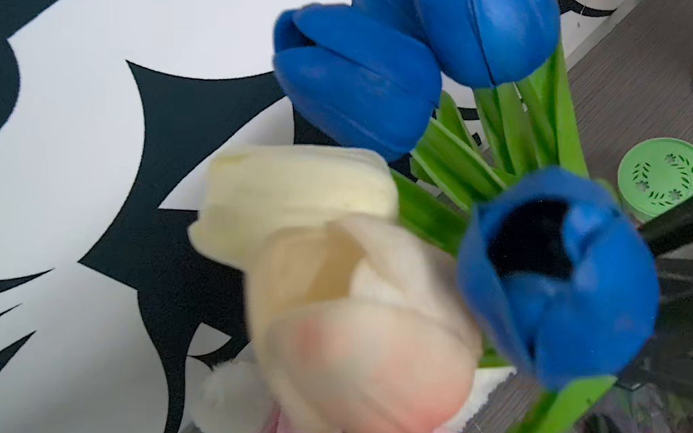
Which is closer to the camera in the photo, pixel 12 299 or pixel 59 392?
pixel 12 299

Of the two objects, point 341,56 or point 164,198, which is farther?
point 164,198

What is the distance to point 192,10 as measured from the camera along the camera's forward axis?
0.309 m

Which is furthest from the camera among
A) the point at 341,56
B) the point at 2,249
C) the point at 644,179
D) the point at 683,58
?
the point at 683,58

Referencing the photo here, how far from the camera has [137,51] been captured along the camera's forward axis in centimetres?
30.9

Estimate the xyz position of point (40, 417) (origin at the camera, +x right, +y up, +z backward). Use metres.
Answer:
(-0.211, -0.134, -0.420)

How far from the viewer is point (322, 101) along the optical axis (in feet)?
0.372

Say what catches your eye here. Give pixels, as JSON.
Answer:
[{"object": "peach tulip", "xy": [363, 328]}]

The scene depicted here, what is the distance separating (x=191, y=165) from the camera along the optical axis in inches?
14.30

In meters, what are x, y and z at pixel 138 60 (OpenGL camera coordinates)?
(-0.117, 0.089, -0.312)

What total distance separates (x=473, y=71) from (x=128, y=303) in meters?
0.353

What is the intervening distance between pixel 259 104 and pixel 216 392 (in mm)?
182

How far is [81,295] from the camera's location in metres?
0.382

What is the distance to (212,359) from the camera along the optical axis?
1.539 feet

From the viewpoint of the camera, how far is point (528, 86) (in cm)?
12.5

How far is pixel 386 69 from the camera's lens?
109mm

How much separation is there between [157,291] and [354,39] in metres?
0.341

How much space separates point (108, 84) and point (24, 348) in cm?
18.4
